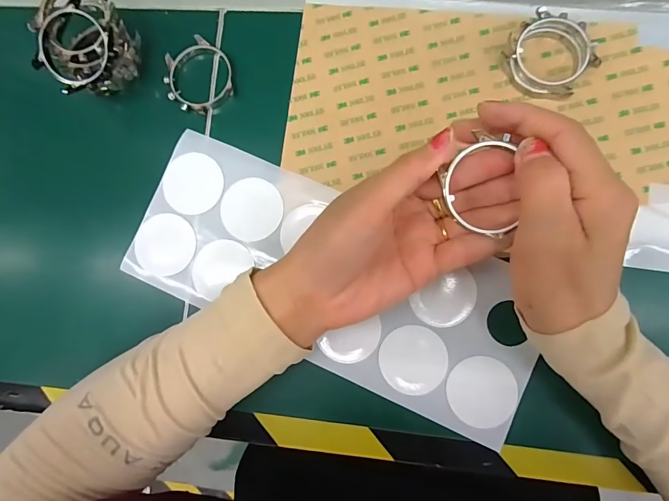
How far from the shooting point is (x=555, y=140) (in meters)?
0.175

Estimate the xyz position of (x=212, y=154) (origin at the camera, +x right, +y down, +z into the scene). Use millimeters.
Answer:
(-86, -68, 282)

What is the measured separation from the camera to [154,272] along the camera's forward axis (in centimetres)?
27.6

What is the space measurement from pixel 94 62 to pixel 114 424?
0.233 m

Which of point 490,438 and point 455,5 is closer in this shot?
point 490,438

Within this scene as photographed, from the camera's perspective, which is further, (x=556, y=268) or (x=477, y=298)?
(x=477, y=298)

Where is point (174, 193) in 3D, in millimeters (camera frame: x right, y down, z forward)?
(-113, -40, 280)

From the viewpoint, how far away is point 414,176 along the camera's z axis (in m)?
0.185

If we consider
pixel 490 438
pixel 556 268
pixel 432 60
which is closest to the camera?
pixel 556 268

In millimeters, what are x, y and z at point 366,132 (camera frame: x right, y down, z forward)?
(22, -81, 272)

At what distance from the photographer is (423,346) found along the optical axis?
0.265 m

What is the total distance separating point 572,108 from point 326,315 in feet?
0.697

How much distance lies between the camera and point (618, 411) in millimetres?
186

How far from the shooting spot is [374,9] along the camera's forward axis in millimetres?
281

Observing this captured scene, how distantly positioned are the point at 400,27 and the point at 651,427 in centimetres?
27.7

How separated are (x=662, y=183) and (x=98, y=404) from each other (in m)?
0.358

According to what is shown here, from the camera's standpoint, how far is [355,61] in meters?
0.279

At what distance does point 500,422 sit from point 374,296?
0.119m

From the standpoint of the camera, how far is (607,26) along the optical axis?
0.858 feet

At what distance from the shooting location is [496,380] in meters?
0.244

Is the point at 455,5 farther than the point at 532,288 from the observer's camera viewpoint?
Yes

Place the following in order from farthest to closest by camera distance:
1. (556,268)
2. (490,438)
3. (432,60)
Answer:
(432,60) → (490,438) → (556,268)
